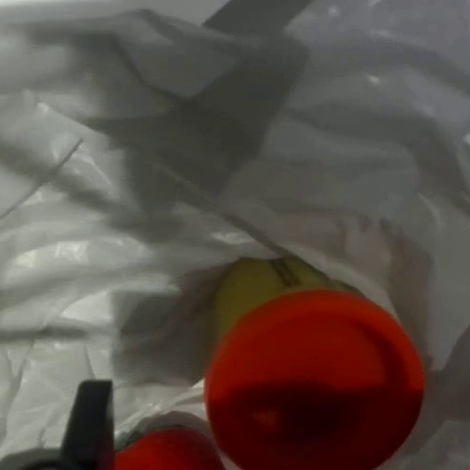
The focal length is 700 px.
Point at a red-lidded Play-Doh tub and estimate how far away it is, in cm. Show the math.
Position in the image: (316, 381)
Opposite edges: (208, 364), (424, 387)
Size in the image = sqrt((424 - 208)^2 + (387 - 364)^2) = 217 px
Real size: about 5.1 cm
Depth = focal length * real size / size in the image = 700 * 5.1 / 217 = 16.5 cm
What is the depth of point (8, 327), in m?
0.204
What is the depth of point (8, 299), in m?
0.200
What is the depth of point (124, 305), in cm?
20.4
